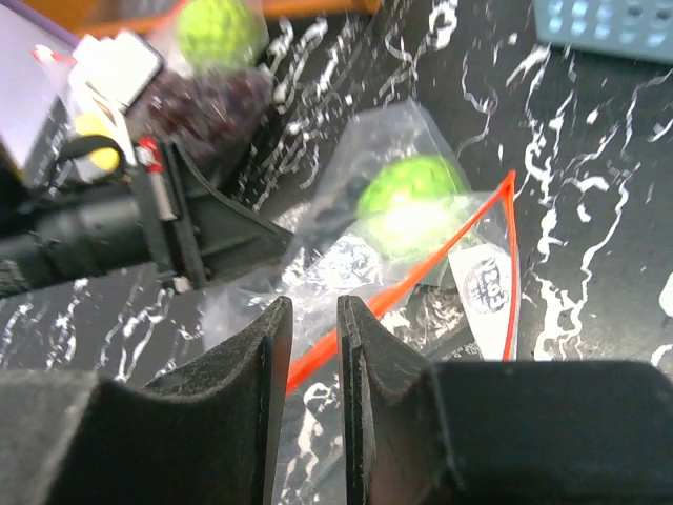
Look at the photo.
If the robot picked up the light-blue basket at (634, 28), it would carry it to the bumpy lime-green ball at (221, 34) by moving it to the left in the frame.
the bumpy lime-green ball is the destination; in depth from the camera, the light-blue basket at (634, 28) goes farther
